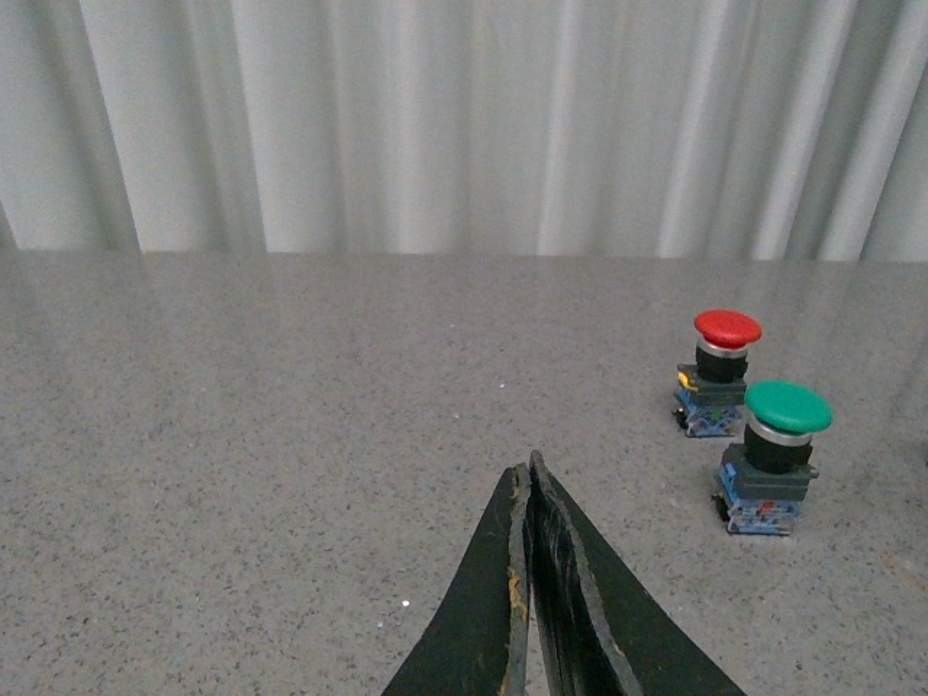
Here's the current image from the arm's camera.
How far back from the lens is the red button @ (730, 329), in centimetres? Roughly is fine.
34 centimetres

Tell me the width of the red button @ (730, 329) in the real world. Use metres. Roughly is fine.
0.04 metres

